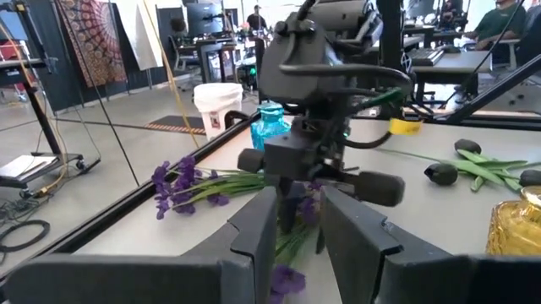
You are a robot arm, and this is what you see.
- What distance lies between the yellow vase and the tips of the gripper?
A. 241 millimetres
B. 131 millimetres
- A.
